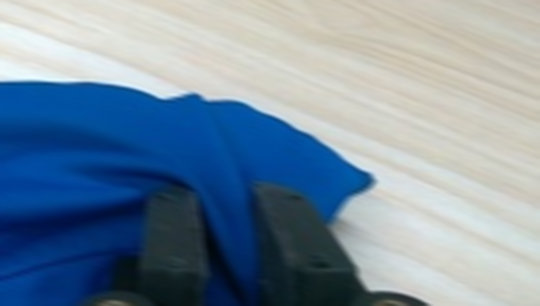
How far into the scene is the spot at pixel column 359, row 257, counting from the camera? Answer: 0.169 m
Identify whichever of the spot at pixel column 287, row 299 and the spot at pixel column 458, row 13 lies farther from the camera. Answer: the spot at pixel column 458, row 13
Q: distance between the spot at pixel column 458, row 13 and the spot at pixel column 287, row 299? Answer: 0.183 m
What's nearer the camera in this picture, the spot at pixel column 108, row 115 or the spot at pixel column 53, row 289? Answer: the spot at pixel column 53, row 289
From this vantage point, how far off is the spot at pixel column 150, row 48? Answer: 0.197 m
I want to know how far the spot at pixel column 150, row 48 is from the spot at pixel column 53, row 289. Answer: 0.099 m
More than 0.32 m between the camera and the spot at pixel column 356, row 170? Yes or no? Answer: no
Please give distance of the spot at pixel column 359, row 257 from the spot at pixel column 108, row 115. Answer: 0.088 m
